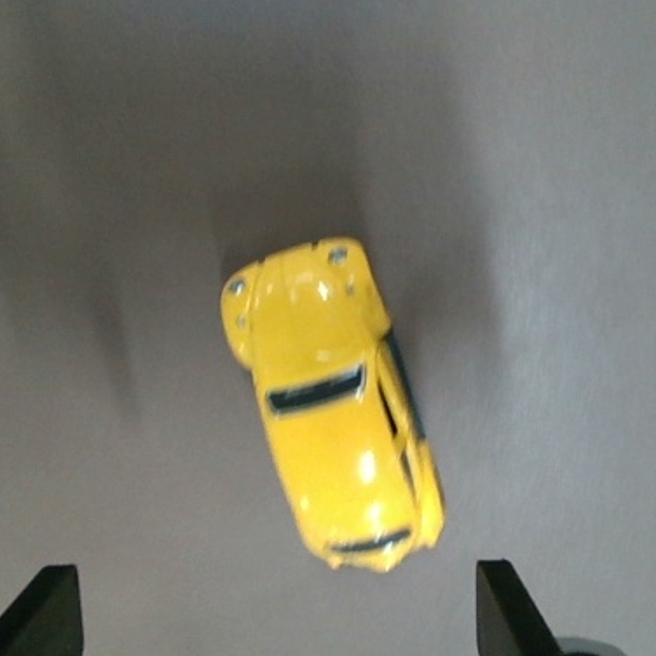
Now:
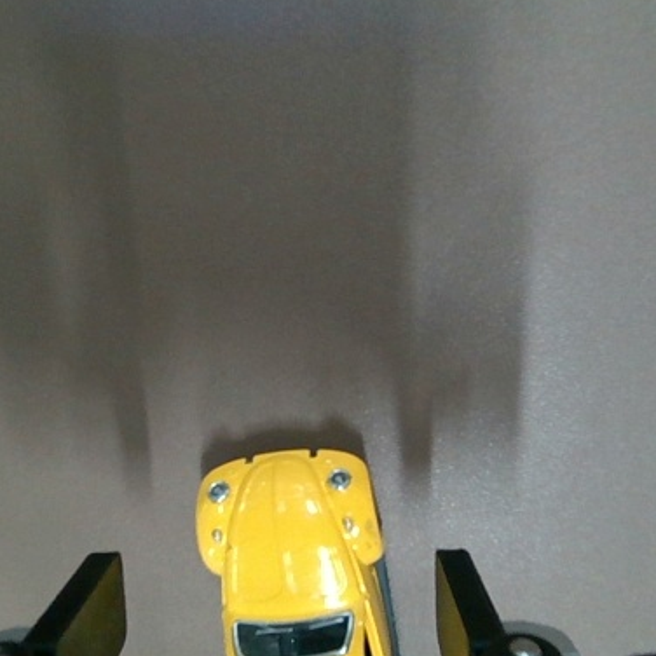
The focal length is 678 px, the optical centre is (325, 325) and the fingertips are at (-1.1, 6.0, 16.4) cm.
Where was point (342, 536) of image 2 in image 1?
[347, 302]
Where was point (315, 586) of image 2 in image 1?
[329, 347]
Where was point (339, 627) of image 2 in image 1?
[355, 377]
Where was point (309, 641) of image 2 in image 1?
[331, 392]
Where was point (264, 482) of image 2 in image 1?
[274, 273]
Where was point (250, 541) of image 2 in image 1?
[268, 322]
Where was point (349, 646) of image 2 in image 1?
[365, 390]
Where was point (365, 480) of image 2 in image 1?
[360, 253]
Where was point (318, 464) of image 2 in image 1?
[319, 251]
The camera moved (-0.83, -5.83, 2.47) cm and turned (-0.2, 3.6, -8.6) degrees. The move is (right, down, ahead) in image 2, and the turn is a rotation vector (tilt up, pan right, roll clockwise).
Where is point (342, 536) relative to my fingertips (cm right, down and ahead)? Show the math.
Match in image 1: (347, 302)
Lens distortion: small
Corrected for the turn = (347, 302) rotated by (0.2, -3.6, 8.6) degrees = (308, 300)
Parallax in y = 300 − 536 = -236 px
Pixels from centre = 300 − 325 = -25 px
Depth = (focal length × move down − pixels from centre × move ahead) / parallax = (678 × (-5.83) − (-25) × 2.47) / (-236) = (-3952.74 − (-61.75)) / (-236) = -3890.99 / (-236) = 16.5 cm
Right of the camera = (x − centre x) × depth / focal length = (342 − 325) × 16.5 / 678 = 0.4 cm
Down from the camera = (y − centre y) × depth / focal length = (536 − 325) × 16.5 / 678 = 5.1 cm
Offset = (right, down, depth) − fingertips = (0.4, 5.1, 16.5) − (-1.1, 6.0, 16.4) = (1.5, -0.9, 0.1) cm
Is that point where the fingertips would close? yes
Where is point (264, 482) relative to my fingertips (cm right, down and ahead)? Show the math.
Match in image 1: (274, 273)
Lens distortion: small
Corrected for the turn = (274, 273) rotated by (0.2, -3.6, 8.6) degrees = (240, 260)
Parallax in y = 260 − 482 = -222 px
Pixels from centre = 260 − 325 = -65 px
Depth = (focal length × move down − pixels from centre × move ahead) / parallax = (678 × (-5.83) − (-65) × 2.47) / (-222) = (-3952.74 − (-160.55)) / (-222) = -3792.19 / (-222) = 17.1 cm
Right of the camera = (x − centre x) × depth / focal length = (264 − 325) × 17.1 / 678 = -1.5 cm
Down from the camera = (y − centre y) × depth / focal length = (482 − 325) × 17.1 / 678 = 4.0 cm
Offset = (right, down, depth) − fingertips = (-1.5, 4.0, 17.1) − (-1.1, 6.0, 16.4) = (-0.4, -2.0, 0.7) cm
Is that point where the fingertips would close? no
